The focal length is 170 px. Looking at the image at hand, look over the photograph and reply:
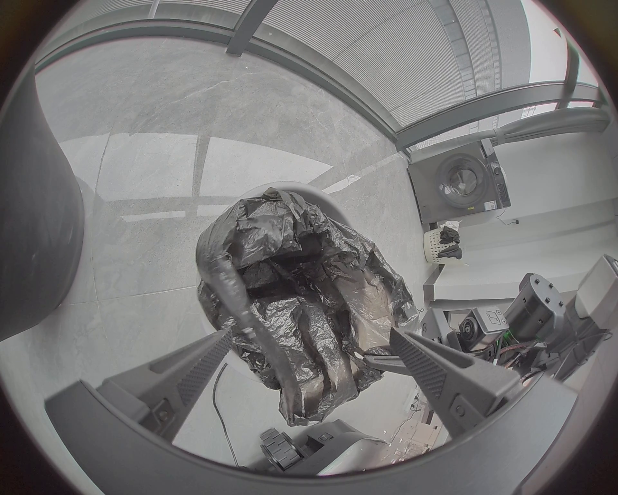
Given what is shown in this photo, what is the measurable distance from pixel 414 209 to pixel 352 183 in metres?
0.941

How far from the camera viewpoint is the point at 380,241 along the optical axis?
79.9cm

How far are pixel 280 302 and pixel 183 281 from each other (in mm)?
222

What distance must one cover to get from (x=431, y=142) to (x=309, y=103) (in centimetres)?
137.6

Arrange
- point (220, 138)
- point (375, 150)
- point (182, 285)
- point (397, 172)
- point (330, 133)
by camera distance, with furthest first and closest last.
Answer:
point (397, 172) > point (375, 150) > point (330, 133) > point (220, 138) > point (182, 285)

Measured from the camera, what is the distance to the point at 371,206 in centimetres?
79.0

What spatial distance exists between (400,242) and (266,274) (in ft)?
3.153

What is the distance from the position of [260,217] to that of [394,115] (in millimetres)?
1595

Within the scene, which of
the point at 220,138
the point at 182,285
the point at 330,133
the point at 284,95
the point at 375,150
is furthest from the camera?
the point at 375,150

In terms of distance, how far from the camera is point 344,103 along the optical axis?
0.826 m

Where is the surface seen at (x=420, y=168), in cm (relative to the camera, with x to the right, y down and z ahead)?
(103.5, -74.1, 128.5)

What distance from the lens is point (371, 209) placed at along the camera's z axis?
30.95 inches

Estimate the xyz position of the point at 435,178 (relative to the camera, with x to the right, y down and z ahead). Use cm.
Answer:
(112.0, -61.9, 118.8)

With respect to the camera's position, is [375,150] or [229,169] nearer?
[229,169]

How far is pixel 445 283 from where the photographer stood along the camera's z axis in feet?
3.708

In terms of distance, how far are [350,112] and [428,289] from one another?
1438 mm

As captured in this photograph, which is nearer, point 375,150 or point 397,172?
point 375,150

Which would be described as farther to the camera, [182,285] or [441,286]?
[441,286]

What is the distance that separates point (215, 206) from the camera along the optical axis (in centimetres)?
34.3

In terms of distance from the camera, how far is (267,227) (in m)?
0.122

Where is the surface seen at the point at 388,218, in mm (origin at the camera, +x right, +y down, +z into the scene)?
(451, -166, 892)

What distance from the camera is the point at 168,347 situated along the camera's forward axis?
0.779 ft

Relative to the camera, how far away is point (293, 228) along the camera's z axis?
0.450ft
